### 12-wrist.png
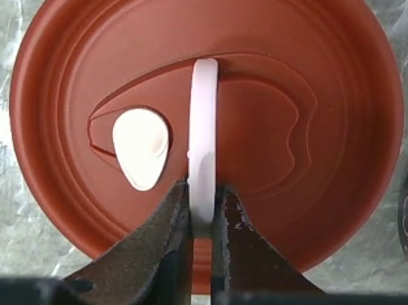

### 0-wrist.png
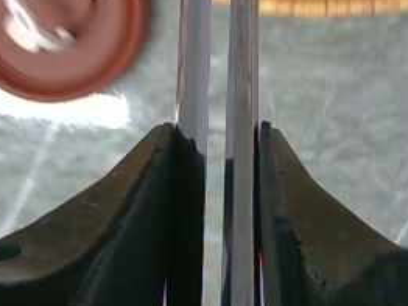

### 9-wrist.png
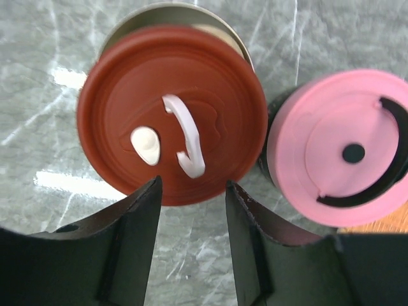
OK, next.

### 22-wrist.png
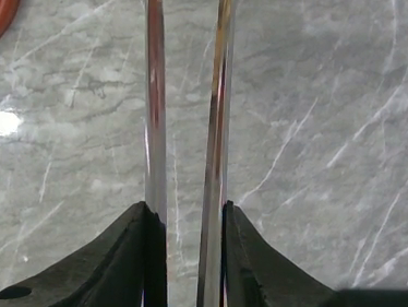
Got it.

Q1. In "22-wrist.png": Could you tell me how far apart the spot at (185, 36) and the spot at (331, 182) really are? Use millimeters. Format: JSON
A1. {"answer_mm": 167}

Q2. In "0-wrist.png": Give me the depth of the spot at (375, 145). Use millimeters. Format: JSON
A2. {"answer_mm": 382}

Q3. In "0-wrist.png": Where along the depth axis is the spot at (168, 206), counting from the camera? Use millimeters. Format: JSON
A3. {"answer_mm": 121}

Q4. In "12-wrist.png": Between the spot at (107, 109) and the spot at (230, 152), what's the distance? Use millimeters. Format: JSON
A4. {"answer_mm": 37}

